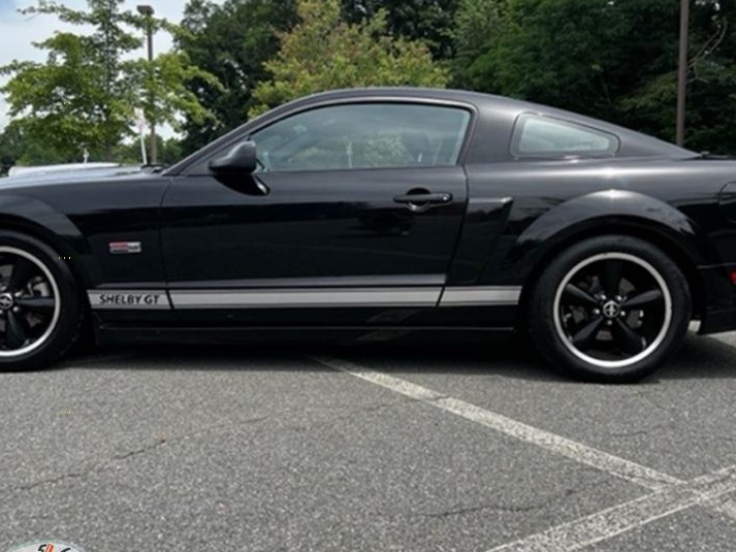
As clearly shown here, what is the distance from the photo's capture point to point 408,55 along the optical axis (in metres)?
25.8

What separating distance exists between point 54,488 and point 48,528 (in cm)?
27

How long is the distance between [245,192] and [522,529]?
2.05m

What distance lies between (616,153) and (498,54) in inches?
1013

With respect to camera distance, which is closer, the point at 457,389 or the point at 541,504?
the point at 541,504

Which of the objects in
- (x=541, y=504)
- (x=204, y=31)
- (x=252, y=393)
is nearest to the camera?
(x=541, y=504)

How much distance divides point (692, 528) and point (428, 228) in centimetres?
174

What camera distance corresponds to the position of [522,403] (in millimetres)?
3108

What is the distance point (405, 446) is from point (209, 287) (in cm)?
134

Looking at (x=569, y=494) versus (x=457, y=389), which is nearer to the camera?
(x=569, y=494)

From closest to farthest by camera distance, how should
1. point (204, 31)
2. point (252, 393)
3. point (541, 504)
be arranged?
1. point (541, 504)
2. point (252, 393)
3. point (204, 31)

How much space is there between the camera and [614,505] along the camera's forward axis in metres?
2.19

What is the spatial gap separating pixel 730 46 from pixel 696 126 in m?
2.86

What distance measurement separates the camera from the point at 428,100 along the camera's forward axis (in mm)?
3576

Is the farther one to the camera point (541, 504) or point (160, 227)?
point (160, 227)

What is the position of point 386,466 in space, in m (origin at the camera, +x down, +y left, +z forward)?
(0.66, -0.06, 2.43)

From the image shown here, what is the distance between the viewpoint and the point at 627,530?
2038 mm

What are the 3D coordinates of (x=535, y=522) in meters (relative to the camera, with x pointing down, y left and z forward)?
(0.72, -0.49, 2.08)

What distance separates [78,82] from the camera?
624 inches

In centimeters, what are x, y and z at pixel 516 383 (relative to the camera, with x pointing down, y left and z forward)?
(52, -71, 340)

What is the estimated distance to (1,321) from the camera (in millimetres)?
3486

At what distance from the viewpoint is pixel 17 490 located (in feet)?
7.22

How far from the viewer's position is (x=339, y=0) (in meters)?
28.6
